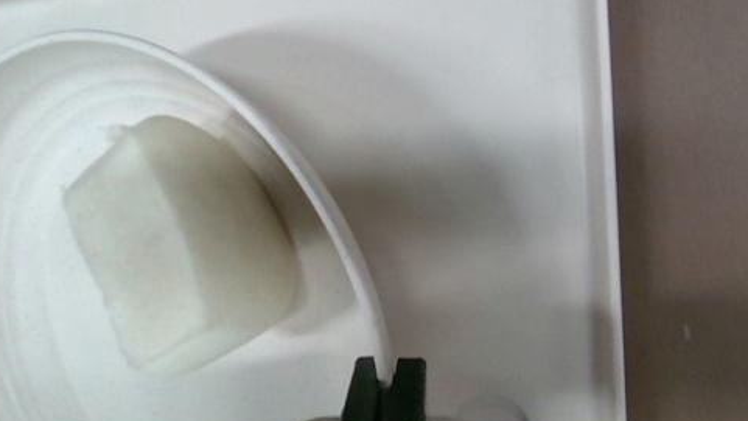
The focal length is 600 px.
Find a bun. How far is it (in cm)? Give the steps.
Location: (179, 257)
Opposite edges: (129, 129), (232, 350)
Apparent size = √((232 - 129)² + (350 - 129)²) = 244 px
Physical size ≈ 7.3 cm
Depth = focal length × physical size / apparent size = 600 × 7.3 / 244 = 18.0 cm
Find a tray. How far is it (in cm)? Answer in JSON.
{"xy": [471, 61], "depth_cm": 18.5}
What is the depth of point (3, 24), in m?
0.255
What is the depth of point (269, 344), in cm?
21.4
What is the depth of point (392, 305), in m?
0.203
